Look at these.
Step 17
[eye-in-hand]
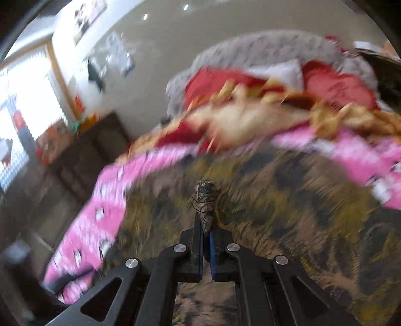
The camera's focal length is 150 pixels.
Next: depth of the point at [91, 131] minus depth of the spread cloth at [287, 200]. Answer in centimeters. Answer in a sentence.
In this image, the point at [91, 131] is behind the spread cloth at [287, 200] by roughly 111.1 centimetres.

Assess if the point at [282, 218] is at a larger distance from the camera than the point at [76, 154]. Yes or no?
No.

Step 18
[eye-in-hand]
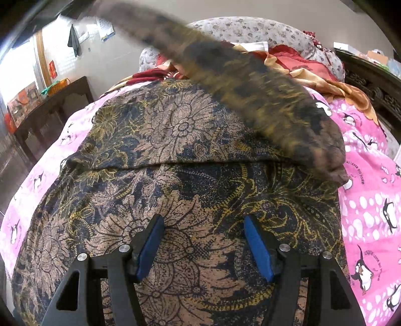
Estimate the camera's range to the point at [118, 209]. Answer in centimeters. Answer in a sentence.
In this image, the depth of the point at [118, 209] is roughly 13.8 centimetres.

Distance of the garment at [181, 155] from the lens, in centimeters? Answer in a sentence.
The estimated depth of the garment at [181, 155] from the camera is 16.0 centimetres.

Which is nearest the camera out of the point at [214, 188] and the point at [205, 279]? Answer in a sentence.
Comparing the point at [214, 188] and the point at [205, 279], the smaller distance from the camera belongs to the point at [205, 279].

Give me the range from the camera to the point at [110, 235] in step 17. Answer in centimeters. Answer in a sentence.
The depth at the point at [110, 235] in step 17 is 27.7 centimetres.

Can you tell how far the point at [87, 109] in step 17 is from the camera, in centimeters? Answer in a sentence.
Looking through the camera, the point at [87, 109] in step 17 is about 157.2 centimetres away.

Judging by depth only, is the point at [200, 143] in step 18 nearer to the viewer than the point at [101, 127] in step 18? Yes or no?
Yes.

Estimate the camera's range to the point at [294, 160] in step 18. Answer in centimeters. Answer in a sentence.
The depth of the point at [294, 160] in step 18 is 13.2 centimetres.

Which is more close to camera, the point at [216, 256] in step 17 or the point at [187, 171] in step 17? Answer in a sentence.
In the comparison between the point at [216, 256] in step 17 and the point at [187, 171] in step 17, the closer to the camera is the point at [216, 256] in step 17.

